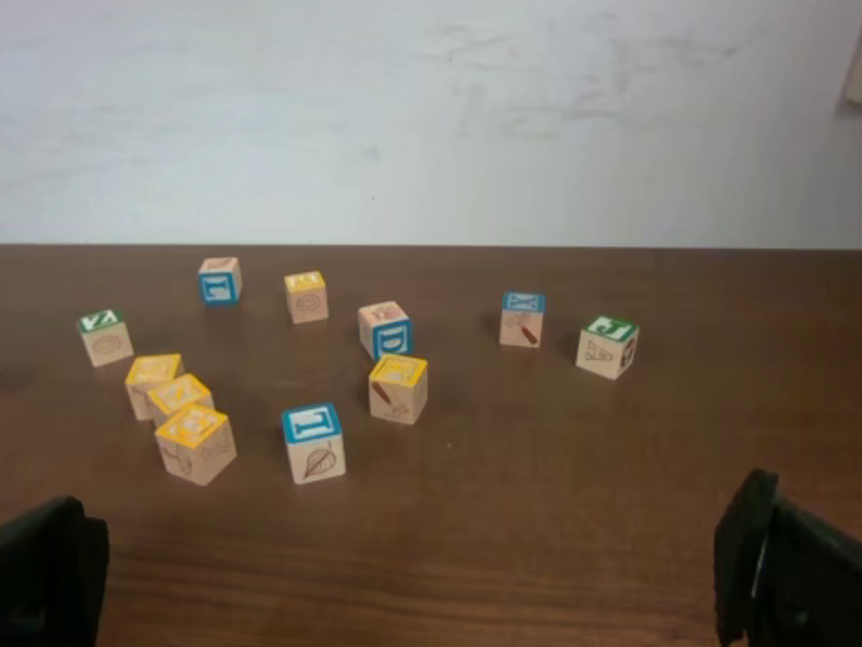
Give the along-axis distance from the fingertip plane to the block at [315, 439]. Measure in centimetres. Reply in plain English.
The forward distance from the fingertips along the gripper's pointing direction to the block at [315, 439] is 19.5cm.
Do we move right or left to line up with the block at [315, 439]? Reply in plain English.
Horizontally, the block at [315, 439] is offset from the gripper to the left.
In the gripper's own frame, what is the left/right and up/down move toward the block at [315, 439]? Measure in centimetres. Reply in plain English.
Aligning the claw with the block at [315, 439] in the end effector's frame takes 3.7cm left and 12.5cm down.
